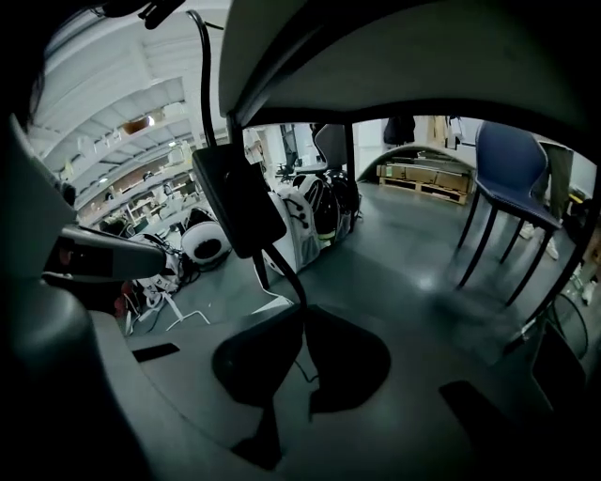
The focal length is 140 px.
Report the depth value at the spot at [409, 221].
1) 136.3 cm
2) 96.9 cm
2)
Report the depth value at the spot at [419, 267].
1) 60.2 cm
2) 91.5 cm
1)
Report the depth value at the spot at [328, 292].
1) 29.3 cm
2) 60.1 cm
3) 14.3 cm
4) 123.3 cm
2)
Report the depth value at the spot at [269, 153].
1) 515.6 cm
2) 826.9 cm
1)
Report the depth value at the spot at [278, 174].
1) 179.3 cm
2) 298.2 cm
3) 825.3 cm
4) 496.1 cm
4)
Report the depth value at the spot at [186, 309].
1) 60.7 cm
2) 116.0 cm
1)
